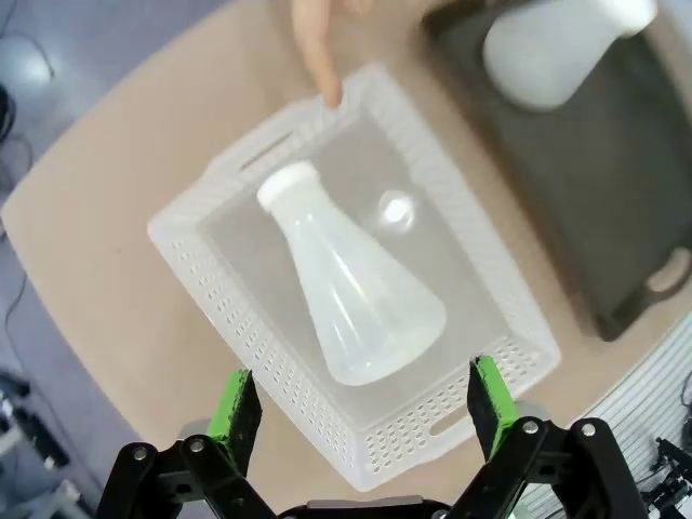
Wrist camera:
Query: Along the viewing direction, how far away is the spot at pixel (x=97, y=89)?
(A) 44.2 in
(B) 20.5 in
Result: A
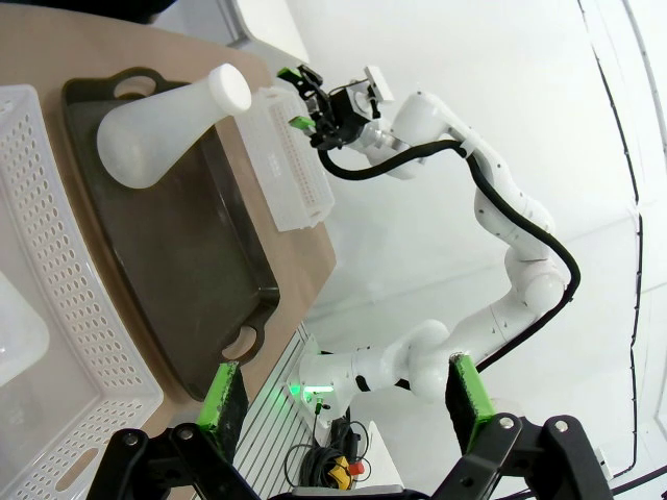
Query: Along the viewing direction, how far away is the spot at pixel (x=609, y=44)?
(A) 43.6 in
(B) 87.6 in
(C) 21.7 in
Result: A
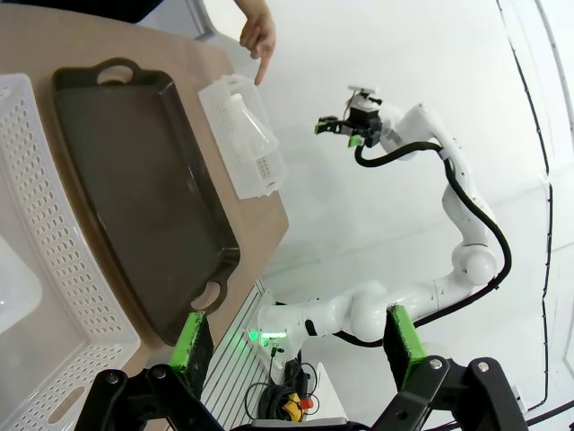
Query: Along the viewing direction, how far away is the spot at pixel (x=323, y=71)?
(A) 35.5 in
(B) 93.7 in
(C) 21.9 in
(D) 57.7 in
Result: D
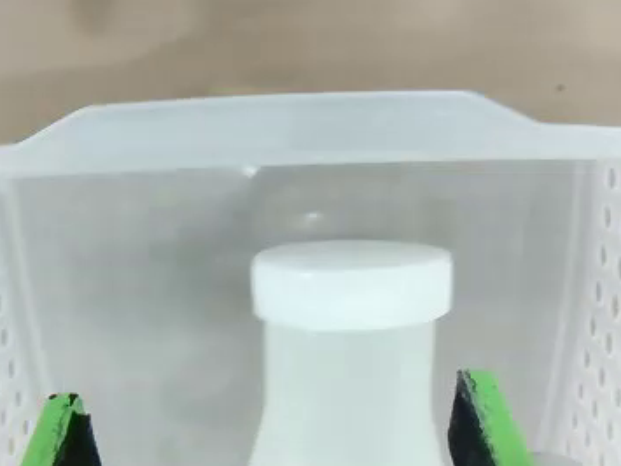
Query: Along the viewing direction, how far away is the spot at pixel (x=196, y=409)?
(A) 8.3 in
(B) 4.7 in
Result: A
